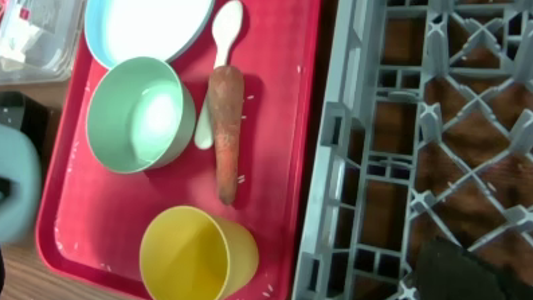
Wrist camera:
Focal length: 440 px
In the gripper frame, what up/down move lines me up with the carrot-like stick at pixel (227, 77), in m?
down 0.080
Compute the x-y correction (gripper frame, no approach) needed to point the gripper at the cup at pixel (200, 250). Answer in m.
left 0.009, down 0.206
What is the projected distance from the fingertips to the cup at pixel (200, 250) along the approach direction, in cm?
21.4
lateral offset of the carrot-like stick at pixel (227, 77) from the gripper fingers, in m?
right 0.015
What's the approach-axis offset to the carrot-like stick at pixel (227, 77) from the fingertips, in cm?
30.3
